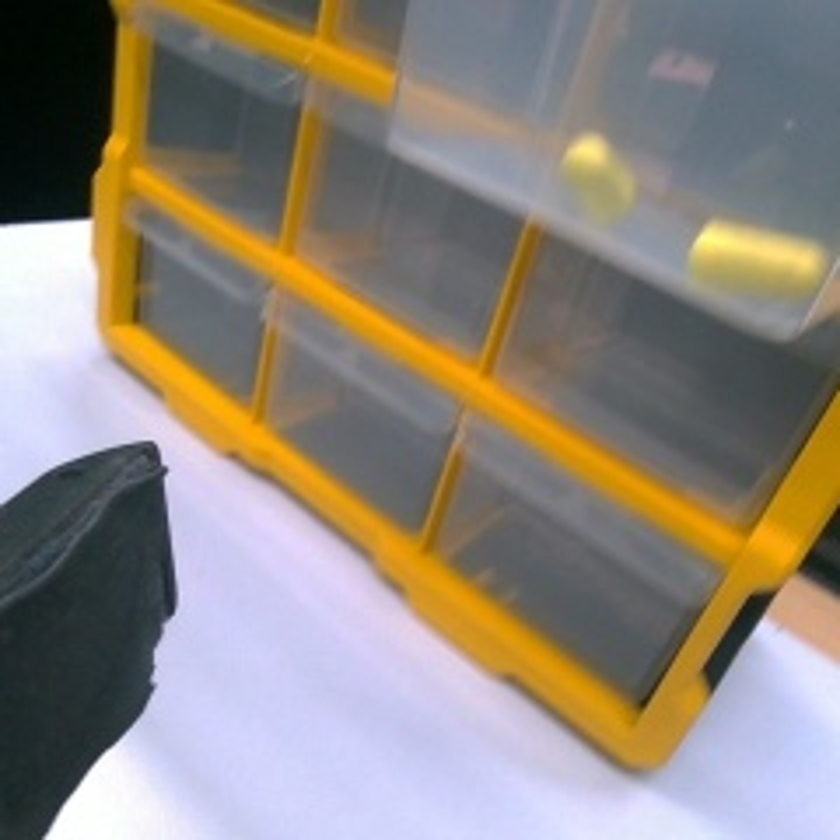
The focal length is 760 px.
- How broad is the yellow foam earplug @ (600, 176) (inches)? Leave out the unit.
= 0.5
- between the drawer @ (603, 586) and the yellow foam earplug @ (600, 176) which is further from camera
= drawer
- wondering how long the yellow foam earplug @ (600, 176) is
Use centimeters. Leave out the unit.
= 2.0
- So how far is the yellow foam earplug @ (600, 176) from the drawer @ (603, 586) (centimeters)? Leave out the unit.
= 18.4
